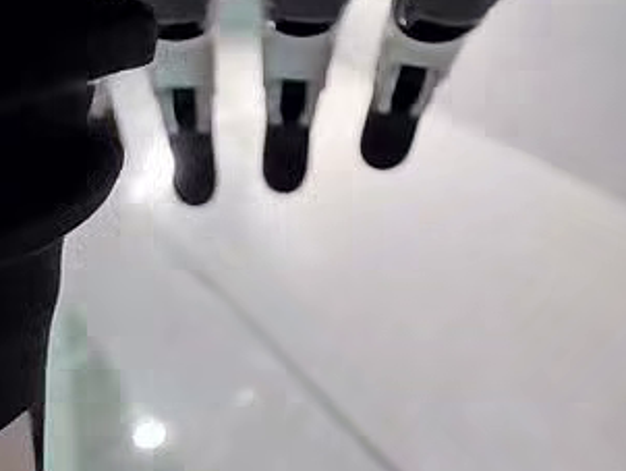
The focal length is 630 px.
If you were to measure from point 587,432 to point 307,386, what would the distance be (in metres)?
0.346

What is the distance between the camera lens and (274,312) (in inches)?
35.23

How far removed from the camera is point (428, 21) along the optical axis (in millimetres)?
135

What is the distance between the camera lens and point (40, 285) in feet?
0.206

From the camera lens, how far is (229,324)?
87.6cm

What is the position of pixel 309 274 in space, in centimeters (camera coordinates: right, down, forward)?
(-0.6, 6.1, 97.6)

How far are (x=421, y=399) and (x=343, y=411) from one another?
105 mm

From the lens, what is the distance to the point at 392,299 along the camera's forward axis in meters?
0.953

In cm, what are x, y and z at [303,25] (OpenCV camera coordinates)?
(-0.2, -4.4, 13.3)

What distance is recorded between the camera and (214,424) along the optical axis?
2.419ft

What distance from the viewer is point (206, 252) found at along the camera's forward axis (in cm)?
98.4

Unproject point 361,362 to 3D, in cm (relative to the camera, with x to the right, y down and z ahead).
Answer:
(6.5, 17.0, 84.1)

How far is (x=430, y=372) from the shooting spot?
0.838 metres

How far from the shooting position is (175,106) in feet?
0.564

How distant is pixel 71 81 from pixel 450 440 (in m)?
0.767

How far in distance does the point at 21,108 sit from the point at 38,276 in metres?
0.017

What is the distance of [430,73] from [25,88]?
132 millimetres

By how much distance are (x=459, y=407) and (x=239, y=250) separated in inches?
16.31
